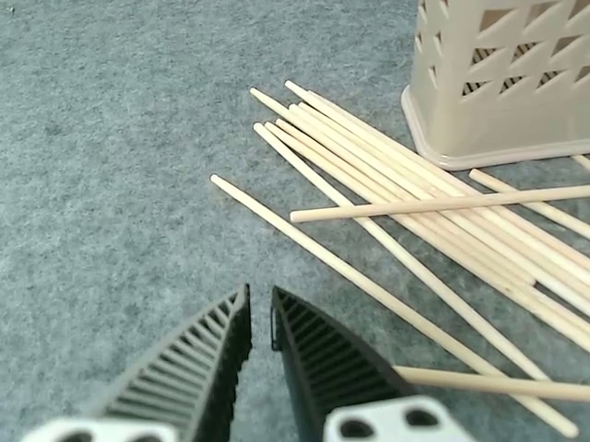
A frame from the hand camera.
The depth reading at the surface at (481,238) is 18 centimetres.
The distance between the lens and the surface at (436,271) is 18 centimetres.
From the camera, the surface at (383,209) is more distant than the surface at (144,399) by 11 centimetres.
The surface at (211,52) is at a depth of 28 centimetres.
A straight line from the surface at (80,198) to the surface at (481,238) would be 20 centimetres long.
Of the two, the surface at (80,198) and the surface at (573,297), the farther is the surface at (80,198).
